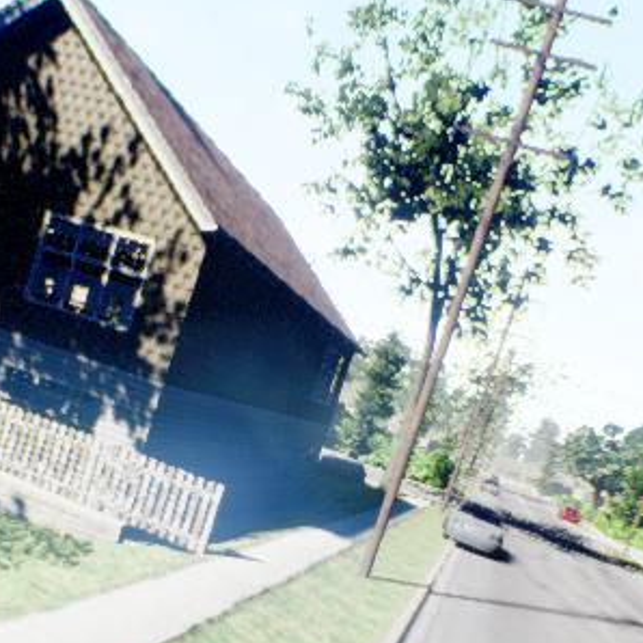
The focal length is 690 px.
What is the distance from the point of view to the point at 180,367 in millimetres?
15187

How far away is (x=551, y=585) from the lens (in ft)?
69.8

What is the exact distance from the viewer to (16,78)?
17106 millimetres

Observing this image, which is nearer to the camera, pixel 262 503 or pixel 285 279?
pixel 285 279

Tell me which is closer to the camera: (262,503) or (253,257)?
(253,257)

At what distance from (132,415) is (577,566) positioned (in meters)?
23.4

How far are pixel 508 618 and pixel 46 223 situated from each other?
1359cm

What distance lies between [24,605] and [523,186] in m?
31.2

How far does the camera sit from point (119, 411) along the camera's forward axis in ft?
48.5

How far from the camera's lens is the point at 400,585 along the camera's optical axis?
1356cm

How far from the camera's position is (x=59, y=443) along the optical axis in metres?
12.2

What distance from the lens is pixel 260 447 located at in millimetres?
21470

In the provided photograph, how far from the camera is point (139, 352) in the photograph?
14935 mm

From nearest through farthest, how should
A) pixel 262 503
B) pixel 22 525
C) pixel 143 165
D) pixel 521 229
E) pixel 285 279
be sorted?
1. pixel 22 525
2. pixel 143 165
3. pixel 285 279
4. pixel 262 503
5. pixel 521 229

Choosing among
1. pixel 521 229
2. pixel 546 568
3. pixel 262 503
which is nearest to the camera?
pixel 262 503

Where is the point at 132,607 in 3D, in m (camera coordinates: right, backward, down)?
(-2.25, -7.61, 3.39)

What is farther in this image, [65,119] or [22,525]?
[65,119]

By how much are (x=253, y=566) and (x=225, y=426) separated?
24.1ft

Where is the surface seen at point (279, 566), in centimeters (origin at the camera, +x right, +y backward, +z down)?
(-77, -1191, 446)

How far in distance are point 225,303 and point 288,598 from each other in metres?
8.19

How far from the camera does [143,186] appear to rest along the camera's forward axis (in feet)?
51.5

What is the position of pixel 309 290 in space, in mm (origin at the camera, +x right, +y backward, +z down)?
(-466, -24269, -880)

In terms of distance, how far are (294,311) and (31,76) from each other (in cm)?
895
